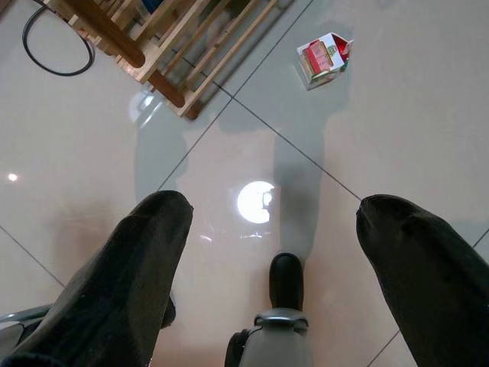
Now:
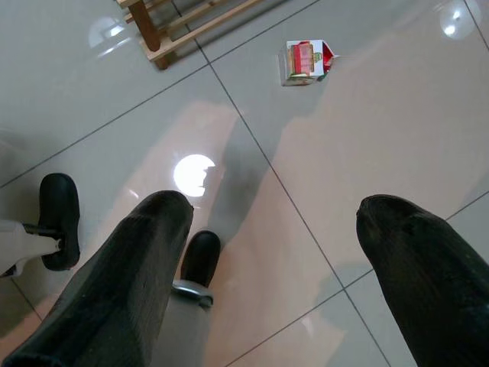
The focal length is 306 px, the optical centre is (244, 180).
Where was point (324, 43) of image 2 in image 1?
[334, 35]
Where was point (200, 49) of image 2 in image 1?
[221, 88]
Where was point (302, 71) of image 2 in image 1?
[321, 69]
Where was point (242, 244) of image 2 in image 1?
[322, 256]
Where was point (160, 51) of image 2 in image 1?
[186, 105]
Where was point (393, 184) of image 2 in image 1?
[465, 144]
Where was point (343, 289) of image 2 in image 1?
hidden
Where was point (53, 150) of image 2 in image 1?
hidden
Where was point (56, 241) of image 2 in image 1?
hidden
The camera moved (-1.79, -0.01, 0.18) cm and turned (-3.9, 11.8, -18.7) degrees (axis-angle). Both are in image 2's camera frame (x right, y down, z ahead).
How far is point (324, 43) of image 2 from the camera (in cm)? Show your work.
Same point in image 1: (334, 35)
Lens distortion: small
With the camera's turn undone = (334, 35) rotated by (3.9, -11.8, 18.7) degrees = (315, 44)
Disparity in x = 315 - 324 = -9 px, too small to triangulate
Depth ≈ 60.3 cm
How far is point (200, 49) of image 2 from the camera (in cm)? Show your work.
Same point in image 1: (221, 88)
Lens distortion: small
With the camera's turn undone = (221, 88) rotated by (3.9, -11.8, 18.7) degrees = (192, 49)
Disparity in x = 192 - 200 = -8 px, too small to triangulate
Depth ≈ 64.6 cm
